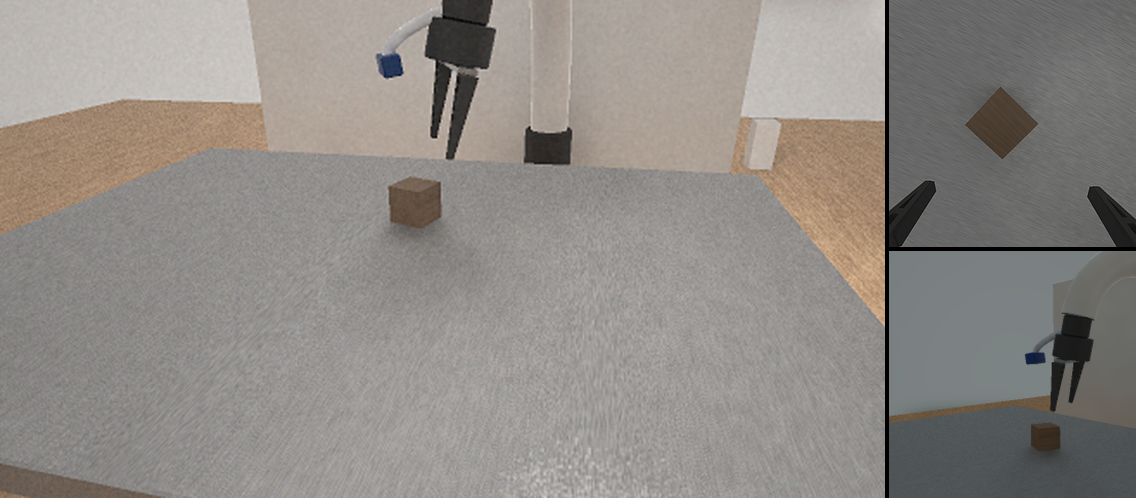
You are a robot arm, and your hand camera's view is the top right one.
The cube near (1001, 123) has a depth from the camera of 13.0 centimeters.
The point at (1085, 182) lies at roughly 19.2 centimeters from the camera.
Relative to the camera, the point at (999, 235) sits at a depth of 20.3 centimeters.
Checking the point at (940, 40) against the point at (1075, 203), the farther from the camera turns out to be the point at (1075, 203).
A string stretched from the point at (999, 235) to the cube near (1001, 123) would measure 17.4 centimeters.
